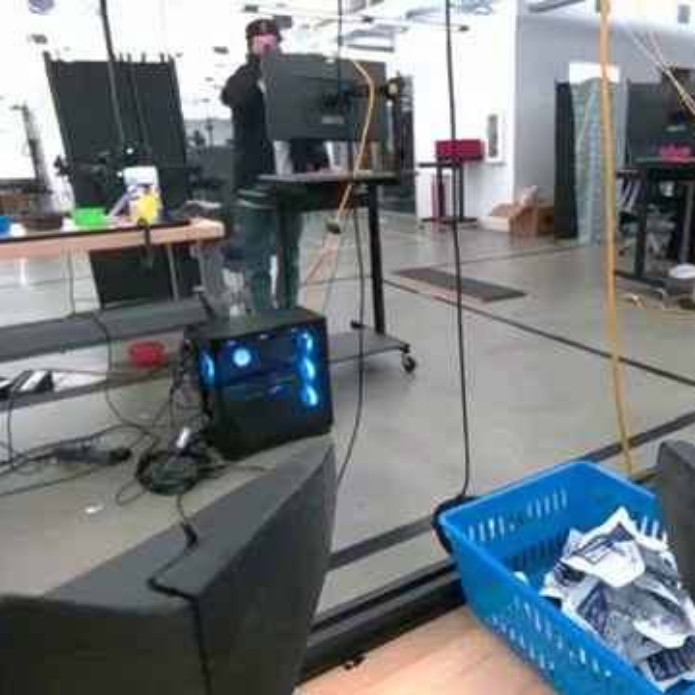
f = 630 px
Along the gripper's pointing direction, the blue tray at (x=512, y=585) lies ahead of the fingertips by 13 cm.
In this image, the blue tray at (x=512, y=585) sits on the gripper's right.
The tool-frame vertical offset from the gripper line to the blue tray at (x=512, y=585) comes out to 14 cm down.
